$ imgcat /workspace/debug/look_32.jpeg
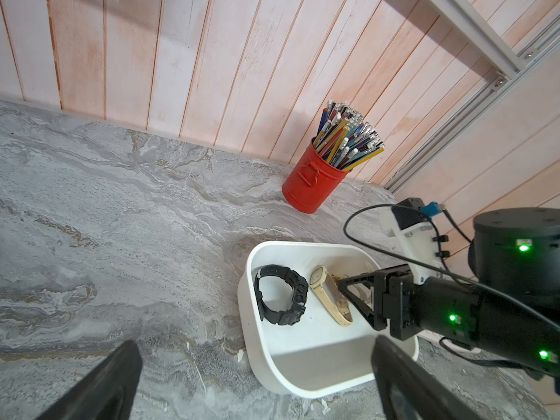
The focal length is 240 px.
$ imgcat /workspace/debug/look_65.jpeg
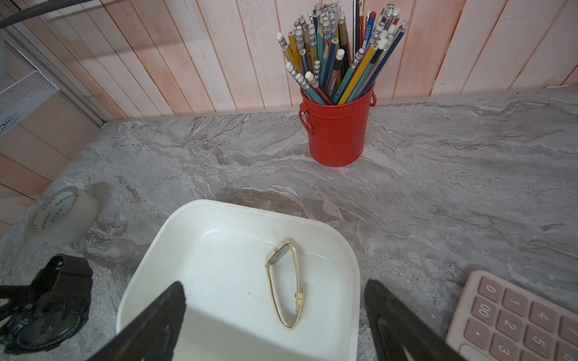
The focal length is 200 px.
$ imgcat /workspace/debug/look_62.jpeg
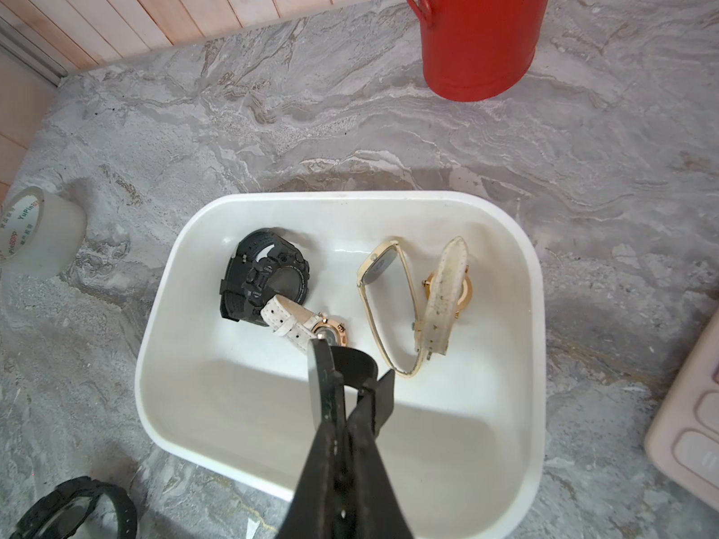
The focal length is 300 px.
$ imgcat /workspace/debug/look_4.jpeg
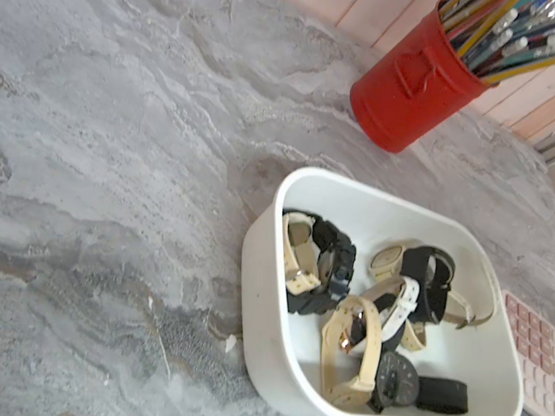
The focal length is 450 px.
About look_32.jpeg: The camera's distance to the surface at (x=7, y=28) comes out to 286 mm.
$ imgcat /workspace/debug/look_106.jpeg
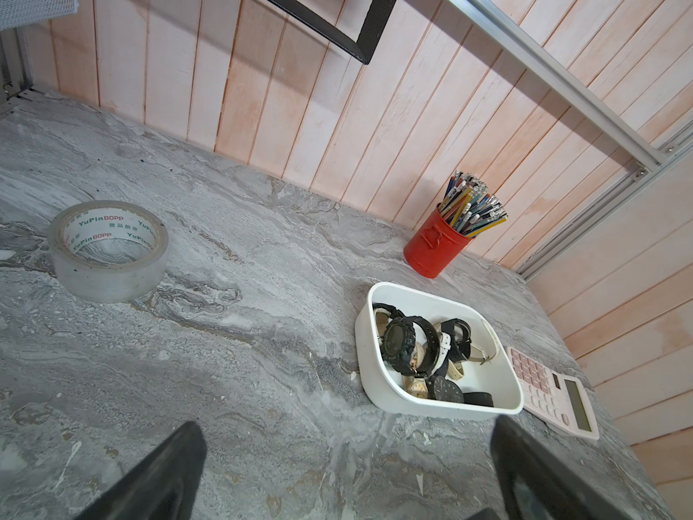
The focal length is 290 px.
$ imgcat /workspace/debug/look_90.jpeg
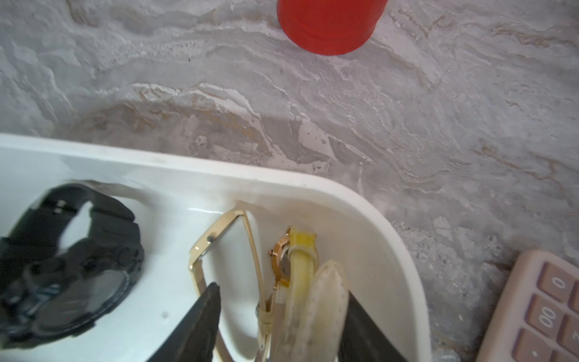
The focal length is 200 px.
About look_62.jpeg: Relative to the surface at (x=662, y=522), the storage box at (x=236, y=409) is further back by 77 mm.
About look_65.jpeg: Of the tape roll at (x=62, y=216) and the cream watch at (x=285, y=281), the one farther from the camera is the tape roll.
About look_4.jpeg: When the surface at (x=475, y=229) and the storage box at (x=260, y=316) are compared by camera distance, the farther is the surface at (x=475, y=229).
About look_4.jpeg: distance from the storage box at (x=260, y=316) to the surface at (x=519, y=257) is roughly 449 mm
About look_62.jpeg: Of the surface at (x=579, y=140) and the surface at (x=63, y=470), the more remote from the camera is the surface at (x=63, y=470).
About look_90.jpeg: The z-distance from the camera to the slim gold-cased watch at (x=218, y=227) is 124 mm.
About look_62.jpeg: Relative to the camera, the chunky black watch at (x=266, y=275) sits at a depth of 213 mm.
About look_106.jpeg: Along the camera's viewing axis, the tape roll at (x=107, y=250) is 331 mm out.
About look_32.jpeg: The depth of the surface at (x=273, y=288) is 338 mm.
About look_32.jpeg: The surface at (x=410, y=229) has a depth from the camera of 285 mm.
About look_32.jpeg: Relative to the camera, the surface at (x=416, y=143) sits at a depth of 739 mm.
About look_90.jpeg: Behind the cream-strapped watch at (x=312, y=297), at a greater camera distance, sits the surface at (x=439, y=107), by 99 mm.
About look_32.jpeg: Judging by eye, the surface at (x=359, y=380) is 246 mm from the camera.
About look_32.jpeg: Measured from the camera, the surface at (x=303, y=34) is 431 mm away.
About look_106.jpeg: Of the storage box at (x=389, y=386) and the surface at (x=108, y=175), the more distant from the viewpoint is the surface at (x=108, y=175).
